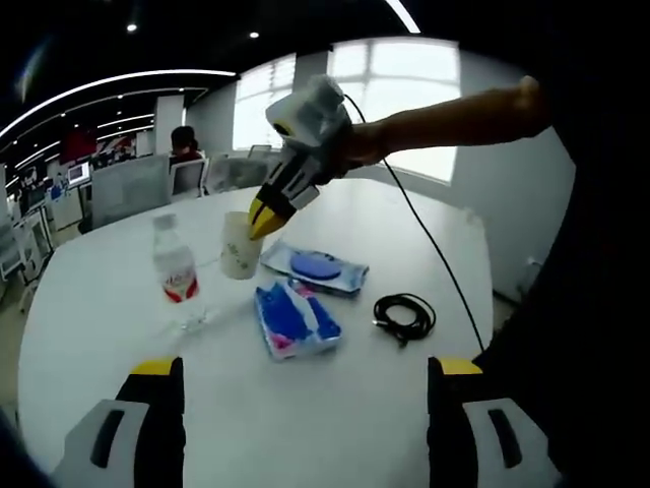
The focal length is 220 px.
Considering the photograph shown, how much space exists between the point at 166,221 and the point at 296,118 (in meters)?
0.180

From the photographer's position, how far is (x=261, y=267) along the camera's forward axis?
44.1cm

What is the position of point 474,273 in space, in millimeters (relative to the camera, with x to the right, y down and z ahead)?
(445, 44, 483)

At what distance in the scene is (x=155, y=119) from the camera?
131.28 inches

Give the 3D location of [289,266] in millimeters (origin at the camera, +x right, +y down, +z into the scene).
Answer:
(-53, 18, 437)

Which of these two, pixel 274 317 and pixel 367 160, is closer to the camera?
pixel 367 160

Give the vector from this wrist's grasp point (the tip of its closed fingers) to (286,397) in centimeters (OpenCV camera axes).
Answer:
(-3.2, 11.3, 9.1)

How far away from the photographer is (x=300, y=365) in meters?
0.256

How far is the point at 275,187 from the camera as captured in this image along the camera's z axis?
0.831 feet

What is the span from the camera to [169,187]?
86.0 centimetres

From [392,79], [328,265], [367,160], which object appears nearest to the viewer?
[367,160]

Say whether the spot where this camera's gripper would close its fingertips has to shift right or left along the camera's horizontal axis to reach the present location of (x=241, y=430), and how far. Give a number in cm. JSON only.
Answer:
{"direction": "left", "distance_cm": 7.9}

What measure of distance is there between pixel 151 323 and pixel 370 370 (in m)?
0.352

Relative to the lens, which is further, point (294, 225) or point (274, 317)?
point (294, 225)

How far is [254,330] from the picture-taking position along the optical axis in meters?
0.300

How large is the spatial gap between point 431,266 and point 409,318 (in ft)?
0.713

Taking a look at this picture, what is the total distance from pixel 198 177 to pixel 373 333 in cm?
196.9

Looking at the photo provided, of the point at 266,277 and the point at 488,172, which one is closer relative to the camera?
the point at 266,277

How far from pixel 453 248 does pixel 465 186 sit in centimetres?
153.5

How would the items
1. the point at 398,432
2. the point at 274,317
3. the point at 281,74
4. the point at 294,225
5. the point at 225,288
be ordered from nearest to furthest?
the point at 398,432
the point at 274,317
the point at 225,288
the point at 294,225
the point at 281,74

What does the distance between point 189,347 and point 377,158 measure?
1.214 feet

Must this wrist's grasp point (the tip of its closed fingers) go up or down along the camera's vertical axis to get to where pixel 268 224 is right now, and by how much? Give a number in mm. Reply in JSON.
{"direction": "up", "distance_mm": 91}

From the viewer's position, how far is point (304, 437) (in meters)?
0.171

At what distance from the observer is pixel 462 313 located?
13.62 inches

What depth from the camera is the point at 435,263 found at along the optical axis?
19.96 inches

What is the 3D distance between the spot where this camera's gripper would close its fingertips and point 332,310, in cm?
22.9

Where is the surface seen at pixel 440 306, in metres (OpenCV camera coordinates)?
(0.244, 0.094, 0.365)
